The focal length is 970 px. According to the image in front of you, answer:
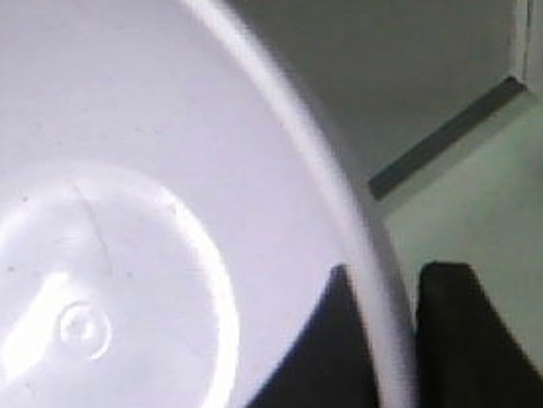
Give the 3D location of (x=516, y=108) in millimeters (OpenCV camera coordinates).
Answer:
(323, -124, 1254)

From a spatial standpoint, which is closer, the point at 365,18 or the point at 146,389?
the point at 146,389

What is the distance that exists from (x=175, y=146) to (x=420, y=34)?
789 millimetres

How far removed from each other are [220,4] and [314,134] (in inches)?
0.77

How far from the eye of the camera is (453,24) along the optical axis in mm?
935

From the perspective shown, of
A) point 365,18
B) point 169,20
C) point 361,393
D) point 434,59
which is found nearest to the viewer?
point 361,393

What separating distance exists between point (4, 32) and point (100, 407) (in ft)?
0.201

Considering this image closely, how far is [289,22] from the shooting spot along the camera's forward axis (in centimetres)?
76.4

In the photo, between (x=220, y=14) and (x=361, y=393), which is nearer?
(x=361, y=393)

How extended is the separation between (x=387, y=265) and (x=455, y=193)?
1.195 metres

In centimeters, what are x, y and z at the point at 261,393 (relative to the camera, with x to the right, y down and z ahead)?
(-0.1, 1.7, 8.9)

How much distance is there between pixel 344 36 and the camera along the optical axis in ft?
2.730

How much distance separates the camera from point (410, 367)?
9.7 centimetres

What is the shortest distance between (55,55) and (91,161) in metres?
0.019

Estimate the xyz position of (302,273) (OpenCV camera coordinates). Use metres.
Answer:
(0.005, 0.010, 0.145)

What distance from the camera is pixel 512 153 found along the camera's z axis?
127.8 cm

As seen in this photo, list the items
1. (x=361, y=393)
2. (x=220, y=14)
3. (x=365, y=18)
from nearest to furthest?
1. (x=361, y=393)
2. (x=220, y=14)
3. (x=365, y=18)

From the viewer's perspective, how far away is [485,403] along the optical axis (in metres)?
0.085

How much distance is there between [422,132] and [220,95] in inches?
38.94

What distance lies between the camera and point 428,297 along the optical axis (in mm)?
106

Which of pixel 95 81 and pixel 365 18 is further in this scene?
pixel 365 18

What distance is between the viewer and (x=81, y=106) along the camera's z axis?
0.518ft

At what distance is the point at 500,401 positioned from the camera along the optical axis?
0.278 feet
